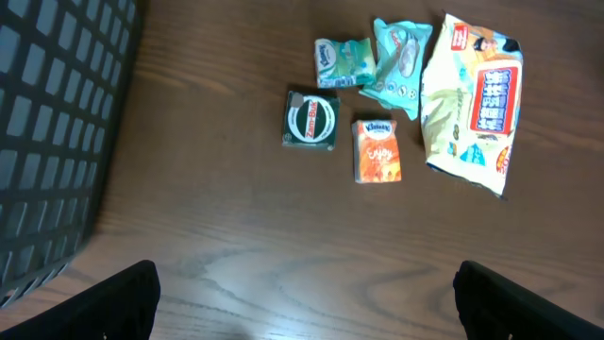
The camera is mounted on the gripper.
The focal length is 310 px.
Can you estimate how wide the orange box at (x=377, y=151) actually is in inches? Around 2.1 in, I'd say.
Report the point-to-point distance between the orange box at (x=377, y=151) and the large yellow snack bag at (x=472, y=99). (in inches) Roughly 5.7 in.
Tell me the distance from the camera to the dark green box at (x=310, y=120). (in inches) I'd estimate 14.3 in.
